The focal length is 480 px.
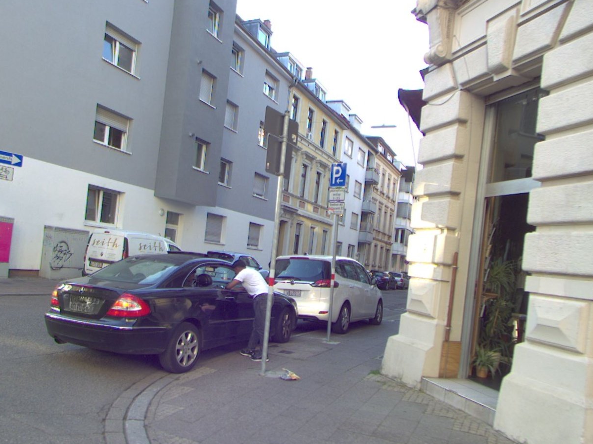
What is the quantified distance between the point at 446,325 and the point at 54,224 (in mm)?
12897

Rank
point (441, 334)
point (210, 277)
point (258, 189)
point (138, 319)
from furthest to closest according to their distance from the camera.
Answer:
point (258, 189), point (210, 277), point (441, 334), point (138, 319)

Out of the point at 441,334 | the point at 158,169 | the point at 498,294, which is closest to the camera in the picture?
the point at 441,334

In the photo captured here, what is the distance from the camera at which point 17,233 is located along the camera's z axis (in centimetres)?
1350

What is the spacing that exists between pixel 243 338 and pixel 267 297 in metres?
0.96

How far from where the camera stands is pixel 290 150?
20.9 feet

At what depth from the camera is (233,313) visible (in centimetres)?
688

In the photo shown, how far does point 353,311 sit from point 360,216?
112ft

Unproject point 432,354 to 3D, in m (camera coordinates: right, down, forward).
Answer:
(1.57, 1.49, 5.66)

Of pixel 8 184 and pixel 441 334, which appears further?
pixel 8 184

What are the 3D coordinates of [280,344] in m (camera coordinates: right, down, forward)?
(-0.28, 2.01, 8.10)

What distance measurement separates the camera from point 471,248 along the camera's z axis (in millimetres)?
5911

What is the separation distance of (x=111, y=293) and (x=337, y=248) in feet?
117

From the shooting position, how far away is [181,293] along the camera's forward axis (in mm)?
5870

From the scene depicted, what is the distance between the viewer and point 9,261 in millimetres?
12810

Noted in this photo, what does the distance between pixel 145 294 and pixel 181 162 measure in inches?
546

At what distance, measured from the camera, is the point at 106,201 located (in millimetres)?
19715

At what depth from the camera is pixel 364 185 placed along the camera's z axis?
44.9m

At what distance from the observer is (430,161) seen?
6.32 metres

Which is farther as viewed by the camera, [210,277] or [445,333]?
[210,277]

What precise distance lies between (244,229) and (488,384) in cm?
2030

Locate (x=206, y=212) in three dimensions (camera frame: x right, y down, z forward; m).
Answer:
(-4.17, -0.42, 22.19)

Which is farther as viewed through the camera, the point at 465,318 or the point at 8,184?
the point at 8,184
